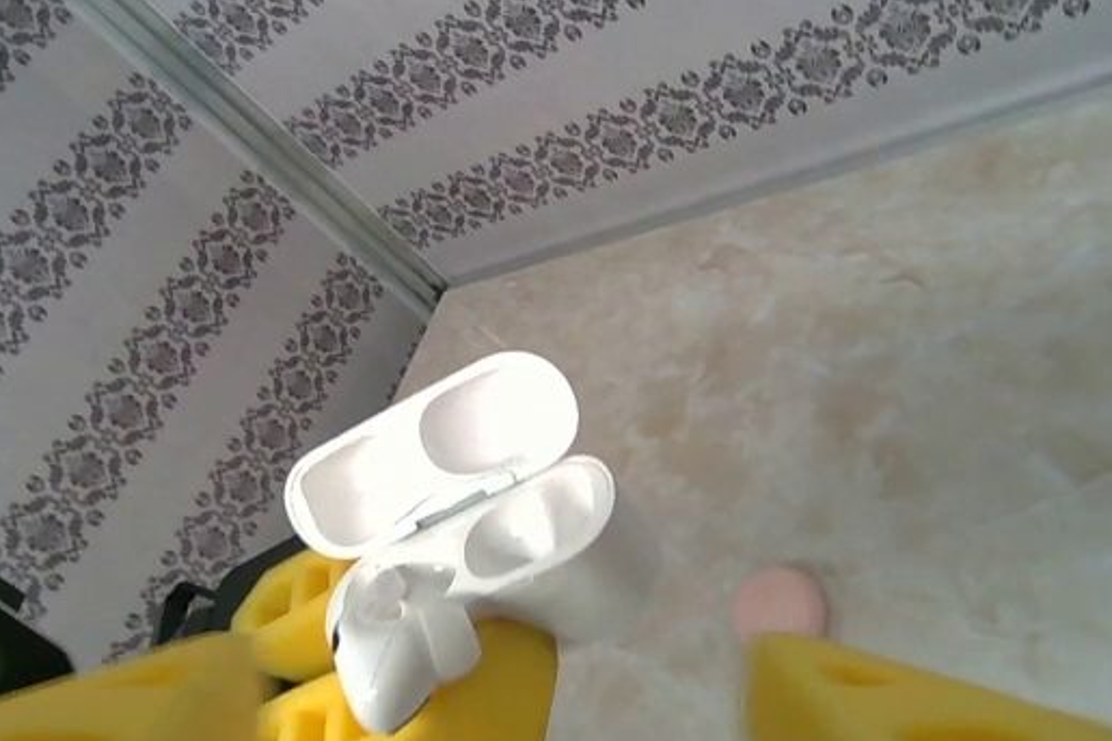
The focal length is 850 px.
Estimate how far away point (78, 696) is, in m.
0.075
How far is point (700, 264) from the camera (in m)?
0.668
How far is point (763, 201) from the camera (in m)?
0.660
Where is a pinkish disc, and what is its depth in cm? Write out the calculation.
Location: (780, 597)
Edge pixels: (733, 607), (824, 599)
Apparent size = sqrt((824 - 733)^2 + (607 - 599)^2) = 91 px
True size ≈ 4.6 cm
Depth = focal length * true size / apparent size = 850 * 4.6 / 91 = 43.0 cm
